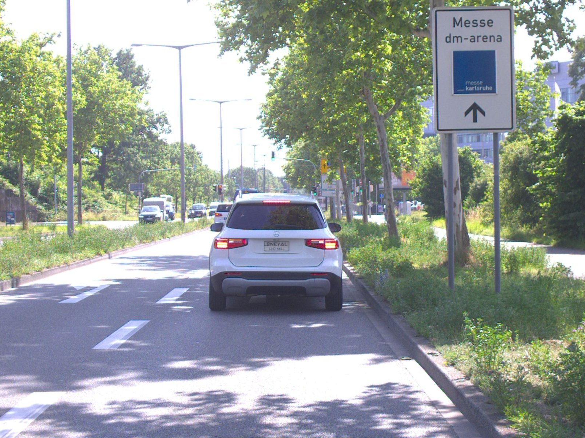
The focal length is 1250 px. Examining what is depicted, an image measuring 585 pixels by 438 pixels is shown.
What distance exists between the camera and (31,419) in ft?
28.6

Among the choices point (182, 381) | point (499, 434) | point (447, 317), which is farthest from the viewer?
point (447, 317)

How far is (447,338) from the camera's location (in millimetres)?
12216

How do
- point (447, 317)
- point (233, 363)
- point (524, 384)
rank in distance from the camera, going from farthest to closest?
1. point (447, 317)
2. point (233, 363)
3. point (524, 384)

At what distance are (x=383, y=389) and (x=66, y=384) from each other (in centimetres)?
262

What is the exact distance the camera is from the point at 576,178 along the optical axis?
4057cm

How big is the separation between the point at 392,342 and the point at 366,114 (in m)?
31.7

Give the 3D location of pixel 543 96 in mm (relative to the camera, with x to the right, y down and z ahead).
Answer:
(8176, -3951, 40781)

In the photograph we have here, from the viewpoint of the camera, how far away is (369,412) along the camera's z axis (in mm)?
9000

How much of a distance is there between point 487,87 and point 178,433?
400 inches

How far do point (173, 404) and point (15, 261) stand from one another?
15.0 m

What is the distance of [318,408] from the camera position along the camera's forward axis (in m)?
9.16

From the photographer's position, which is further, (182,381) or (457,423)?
(182,381)

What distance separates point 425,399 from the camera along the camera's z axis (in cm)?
955

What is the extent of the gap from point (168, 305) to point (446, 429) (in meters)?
10.6

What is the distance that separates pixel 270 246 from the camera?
638 inches

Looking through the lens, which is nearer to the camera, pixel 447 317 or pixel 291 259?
pixel 447 317

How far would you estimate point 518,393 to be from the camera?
8.71 m

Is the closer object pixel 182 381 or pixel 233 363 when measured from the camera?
pixel 182 381

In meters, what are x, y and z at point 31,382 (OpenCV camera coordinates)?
(-2.17, 1.35, 10.43)

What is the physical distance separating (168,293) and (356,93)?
69.2ft

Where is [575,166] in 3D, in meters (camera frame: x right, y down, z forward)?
(9.10, -1.66, 40.36)

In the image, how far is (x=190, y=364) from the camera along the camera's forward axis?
11.7 m
